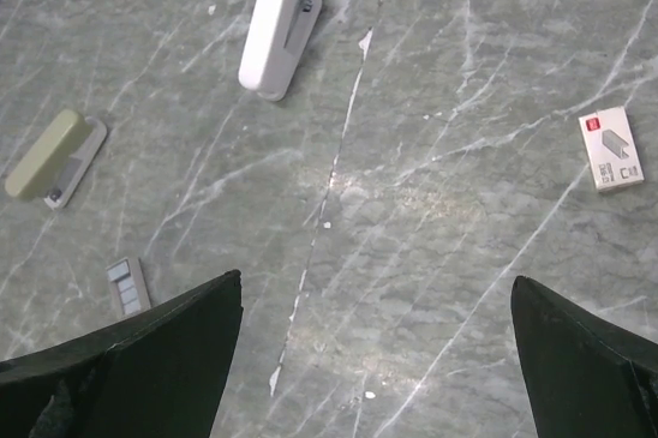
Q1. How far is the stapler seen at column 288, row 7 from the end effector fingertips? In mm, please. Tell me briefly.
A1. 321 mm away.

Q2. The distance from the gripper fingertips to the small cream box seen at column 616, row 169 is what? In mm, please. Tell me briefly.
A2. approx 241 mm

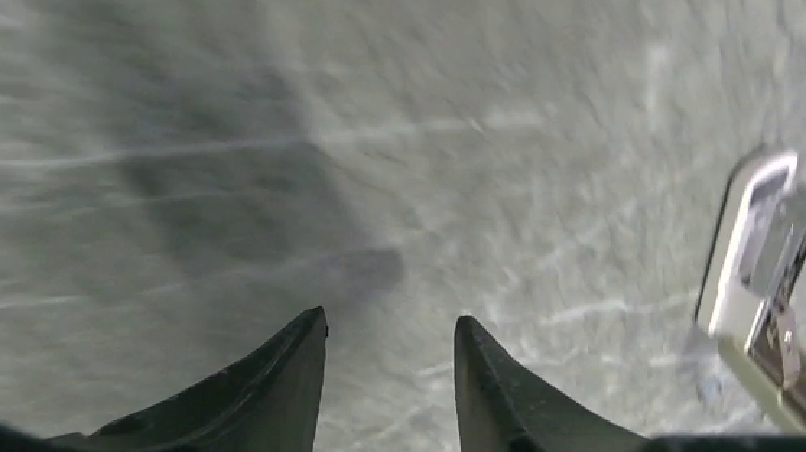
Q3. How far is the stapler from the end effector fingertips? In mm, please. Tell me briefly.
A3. 184 mm away.

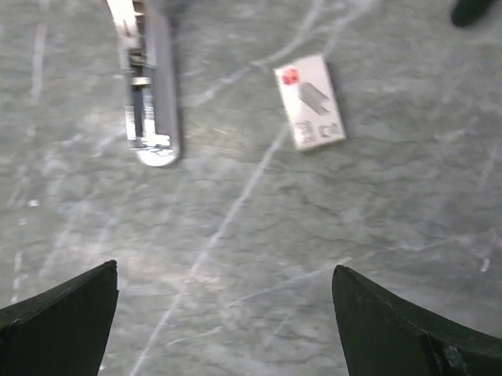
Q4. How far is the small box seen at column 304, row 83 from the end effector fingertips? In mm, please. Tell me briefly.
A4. 144 mm away.

